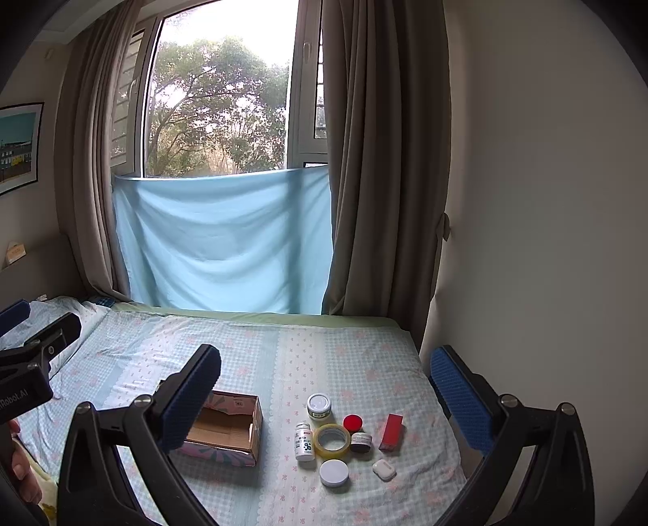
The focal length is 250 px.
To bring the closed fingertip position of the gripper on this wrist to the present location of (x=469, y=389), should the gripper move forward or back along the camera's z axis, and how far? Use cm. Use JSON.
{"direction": "back", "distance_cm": 5.2}

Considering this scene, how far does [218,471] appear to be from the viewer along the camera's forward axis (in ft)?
1.33

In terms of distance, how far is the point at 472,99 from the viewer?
559 millimetres

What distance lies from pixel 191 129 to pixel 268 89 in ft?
1.48

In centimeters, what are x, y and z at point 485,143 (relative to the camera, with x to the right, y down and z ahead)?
(47.9, -39.6, 55.7)

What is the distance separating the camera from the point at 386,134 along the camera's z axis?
2.481 ft

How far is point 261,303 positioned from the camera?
47.35 inches

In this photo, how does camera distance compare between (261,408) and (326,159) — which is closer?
(261,408)

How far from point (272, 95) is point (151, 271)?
1.11 metres

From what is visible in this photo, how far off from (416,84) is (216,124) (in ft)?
3.12

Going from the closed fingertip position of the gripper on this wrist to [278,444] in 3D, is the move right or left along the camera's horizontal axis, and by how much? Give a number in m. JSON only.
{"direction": "left", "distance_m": 0.114}

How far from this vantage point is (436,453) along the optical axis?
1.471 ft

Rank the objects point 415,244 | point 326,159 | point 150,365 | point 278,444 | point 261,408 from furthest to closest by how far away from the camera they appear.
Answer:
point 326,159 → point 415,244 → point 150,365 → point 261,408 → point 278,444

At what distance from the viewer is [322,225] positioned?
1.07 metres

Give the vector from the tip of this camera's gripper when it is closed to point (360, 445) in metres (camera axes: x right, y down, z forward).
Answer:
(0.079, 0.349, 0.339)

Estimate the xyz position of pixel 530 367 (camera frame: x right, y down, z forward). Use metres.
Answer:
(0.479, 0.215, 0.406)

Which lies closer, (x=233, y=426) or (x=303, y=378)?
(x=233, y=426)

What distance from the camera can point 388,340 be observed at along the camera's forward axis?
2.820 feet

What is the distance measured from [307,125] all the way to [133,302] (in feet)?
3.99

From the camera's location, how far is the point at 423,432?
20.15 inches

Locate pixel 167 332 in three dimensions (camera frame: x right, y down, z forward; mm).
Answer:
(-629, 228, 838)

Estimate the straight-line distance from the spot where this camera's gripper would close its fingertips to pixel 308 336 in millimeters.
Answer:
770

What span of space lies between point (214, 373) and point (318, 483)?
1.674 feet

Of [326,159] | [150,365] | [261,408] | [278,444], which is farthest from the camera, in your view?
[326,159]

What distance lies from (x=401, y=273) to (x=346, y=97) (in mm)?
727

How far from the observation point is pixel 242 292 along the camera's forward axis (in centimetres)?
116.8

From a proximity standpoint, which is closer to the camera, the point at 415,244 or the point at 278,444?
the point at 278,444
